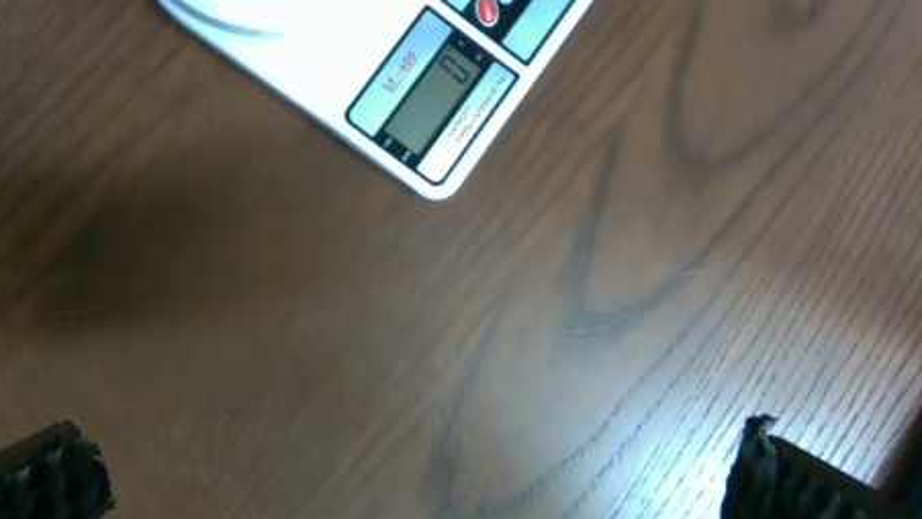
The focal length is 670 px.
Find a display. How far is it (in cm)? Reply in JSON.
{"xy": [448, 80], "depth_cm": 31.2}
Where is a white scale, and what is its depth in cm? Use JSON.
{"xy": [407, 41], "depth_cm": 31.0}
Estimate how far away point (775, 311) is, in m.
0.323
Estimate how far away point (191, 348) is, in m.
0.310
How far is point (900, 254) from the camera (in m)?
0.329
